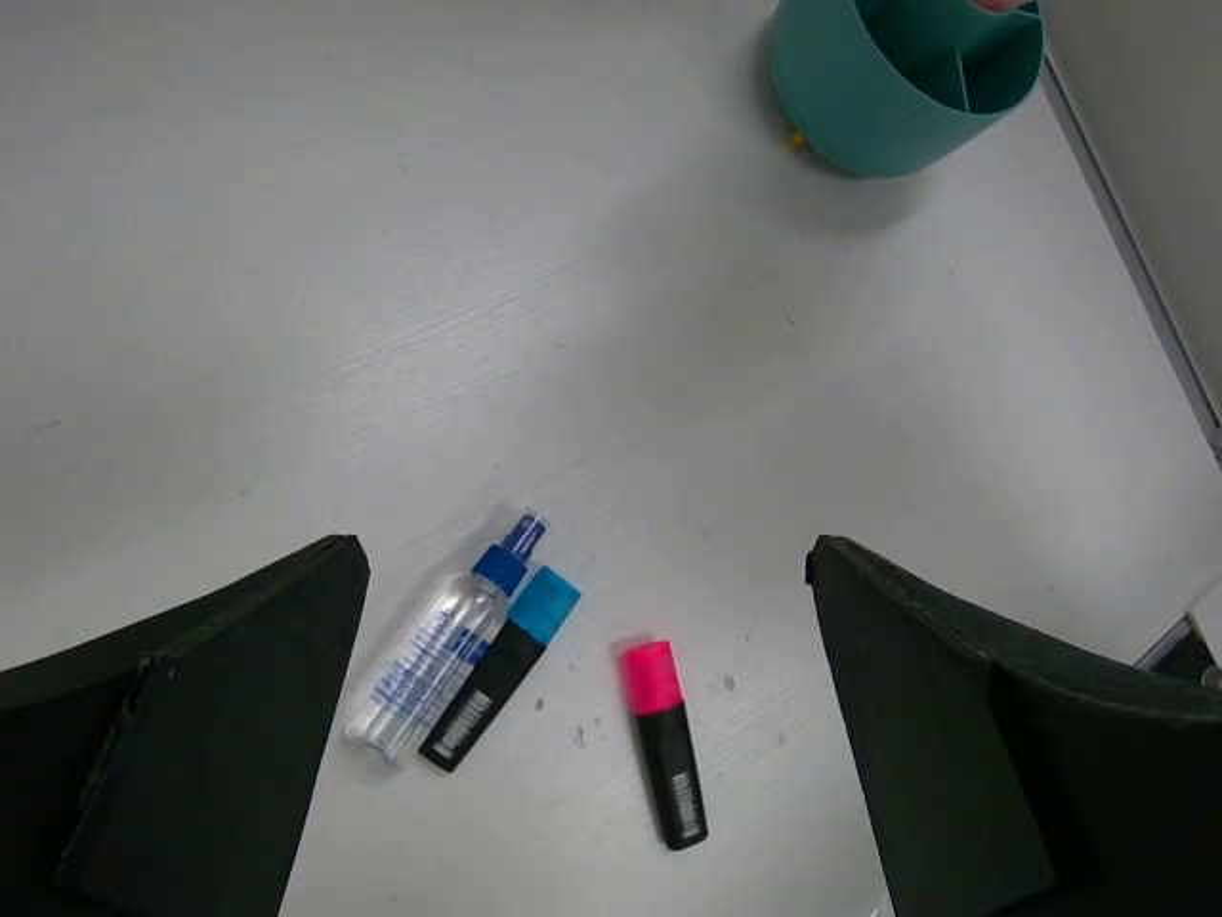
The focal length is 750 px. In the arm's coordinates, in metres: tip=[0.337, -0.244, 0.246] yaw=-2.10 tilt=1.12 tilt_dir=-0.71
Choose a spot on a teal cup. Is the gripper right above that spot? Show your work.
Teal cup: at (888, 85)
Where the gripper would land: (438, 590)
Gap right in the picture ≈ 0.215 m
Gap up in the picture ≈ 0.267 m
Picture right, in the arm's axes = (cos(yaw), sin(yaw)) = (cos(-2.10), sin(-2.10)) = (-0.505, -0.863)
Picture up, in the arm's axes = (-sin(yaw), cos(yaw)) = (0.863, -0.505)
Move = gap right × picture right + gap up × picture up = 0.215 × (-0.505, -0.863) + 0.267 × (0.863, -0.505) = (0.122, -0.320) m
Target = tip + move = (0.337, -0.244) + (0.122, -0.320) = (0.459, -0.564) m
Distance to move = √(0.122² + (-0.320)²) = 0.342 m
Lined up (within 0.02 m)? 0.342 ≥ 0.02, so no
